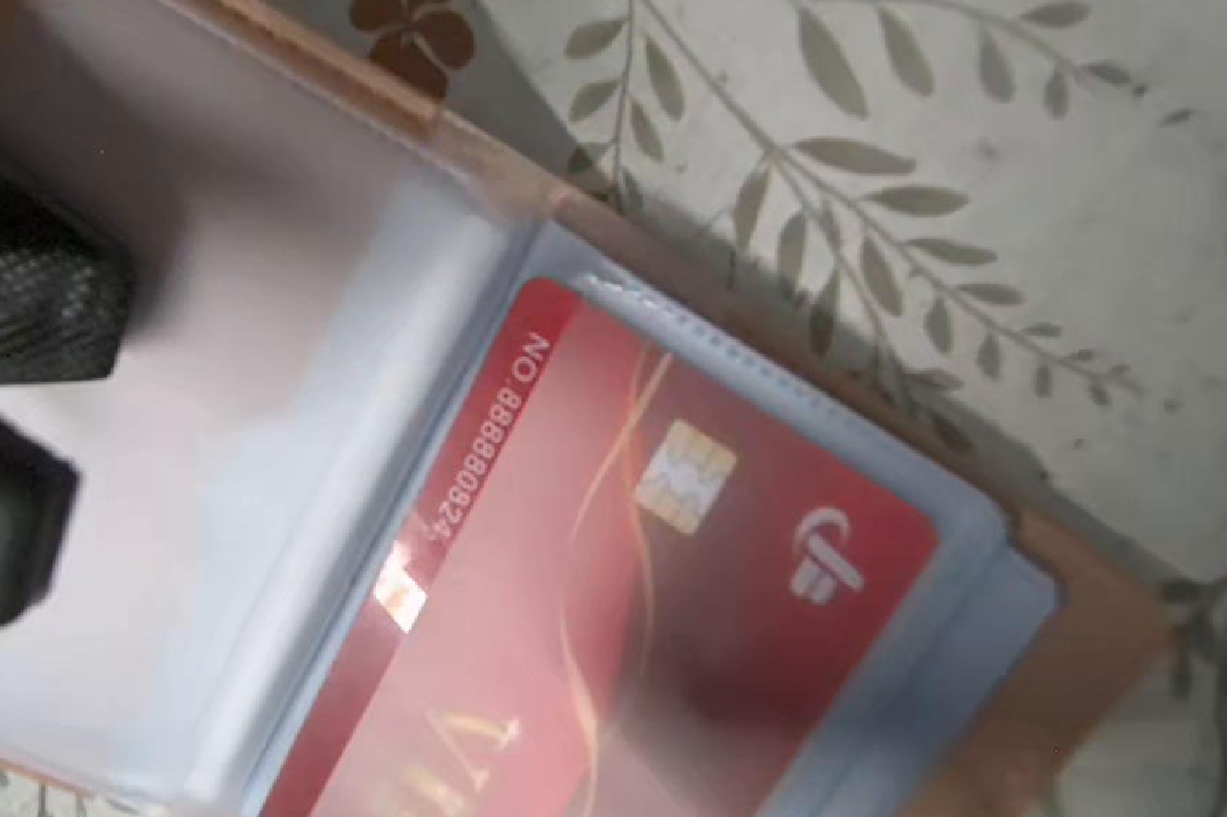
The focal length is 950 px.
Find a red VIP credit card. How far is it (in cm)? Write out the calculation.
Position in the image: (643, 584)
Edges: (391, 548), (764, 800)
Apparent size = √((764 − 391)² + (800 − 548)²) = 450 px
Physical size ≈ 5.3 cm
Depth = focal length × physical size / apparent size = 950 × 5.3 / 450 = 11.2 cm
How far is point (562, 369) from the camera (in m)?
0.11
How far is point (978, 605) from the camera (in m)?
0.10
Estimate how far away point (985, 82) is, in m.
0.10
